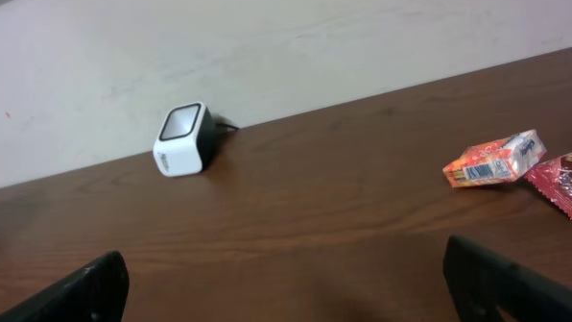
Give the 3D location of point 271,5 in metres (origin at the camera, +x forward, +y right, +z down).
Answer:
(0.502, -0.024, -0.254)

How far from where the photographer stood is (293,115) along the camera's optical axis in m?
0.608

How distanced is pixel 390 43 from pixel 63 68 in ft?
2.029

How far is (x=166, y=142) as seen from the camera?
512 millimetres

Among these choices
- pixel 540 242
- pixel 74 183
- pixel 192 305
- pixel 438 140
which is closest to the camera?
pixel 540 242

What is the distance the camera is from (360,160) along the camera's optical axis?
0.435 metres

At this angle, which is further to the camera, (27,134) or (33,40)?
(27,134)

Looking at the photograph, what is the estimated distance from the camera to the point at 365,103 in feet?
1.895

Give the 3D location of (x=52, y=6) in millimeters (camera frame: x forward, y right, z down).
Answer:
(540, -421, -278)

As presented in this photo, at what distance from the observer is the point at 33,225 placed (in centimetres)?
53.7

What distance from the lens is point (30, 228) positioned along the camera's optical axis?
1.739 ft

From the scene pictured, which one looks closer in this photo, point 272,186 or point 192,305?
point 192,305

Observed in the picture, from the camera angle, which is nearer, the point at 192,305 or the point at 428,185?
the point at 192,305

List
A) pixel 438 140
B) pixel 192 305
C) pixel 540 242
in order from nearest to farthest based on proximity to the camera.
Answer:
pixel 540 242
pixel 192 305
pixel 438 140

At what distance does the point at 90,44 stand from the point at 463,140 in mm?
647

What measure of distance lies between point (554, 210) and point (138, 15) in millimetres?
633

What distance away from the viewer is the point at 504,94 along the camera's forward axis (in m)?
0.466

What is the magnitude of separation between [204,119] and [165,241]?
224 mm

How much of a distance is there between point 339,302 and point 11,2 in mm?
728

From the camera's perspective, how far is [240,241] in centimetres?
36.3

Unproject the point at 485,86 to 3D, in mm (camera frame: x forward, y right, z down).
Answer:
(500, 318, -120)

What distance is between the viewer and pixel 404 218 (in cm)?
32.5

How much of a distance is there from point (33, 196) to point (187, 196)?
43.1 centimetres
